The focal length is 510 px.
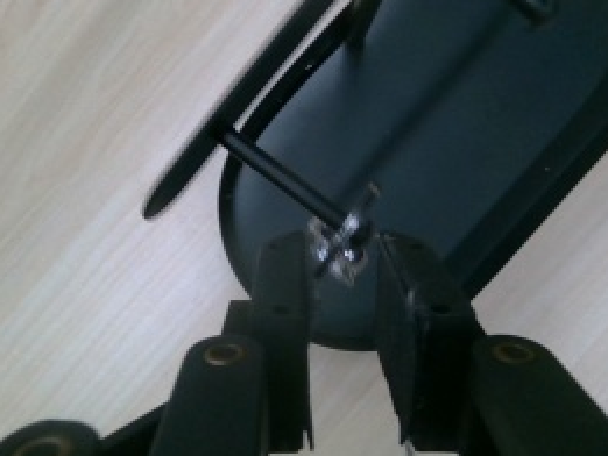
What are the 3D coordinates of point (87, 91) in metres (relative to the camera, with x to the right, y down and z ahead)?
(-0.126, -0.079, 0.292)

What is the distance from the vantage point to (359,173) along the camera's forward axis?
293 mm

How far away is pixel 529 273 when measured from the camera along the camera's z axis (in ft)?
0.968

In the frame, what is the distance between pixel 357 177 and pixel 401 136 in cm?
3.5

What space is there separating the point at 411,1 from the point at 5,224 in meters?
0.268

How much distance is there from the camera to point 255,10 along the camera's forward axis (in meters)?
0.293

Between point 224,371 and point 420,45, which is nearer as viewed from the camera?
point 224,371

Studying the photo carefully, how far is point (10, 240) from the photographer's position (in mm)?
293

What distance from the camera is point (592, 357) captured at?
29.5 centimetres

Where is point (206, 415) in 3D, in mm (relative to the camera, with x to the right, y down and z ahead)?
(-12, 23, 60)

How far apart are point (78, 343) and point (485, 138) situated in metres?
0.266

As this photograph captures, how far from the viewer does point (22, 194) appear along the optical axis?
0.959 ft

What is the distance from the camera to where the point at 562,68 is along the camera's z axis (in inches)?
11.54

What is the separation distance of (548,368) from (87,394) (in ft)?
0.946

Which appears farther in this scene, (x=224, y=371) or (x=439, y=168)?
(x=439, y=168)

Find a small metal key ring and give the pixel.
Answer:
[341, 240]

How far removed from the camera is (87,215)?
0.961 feet
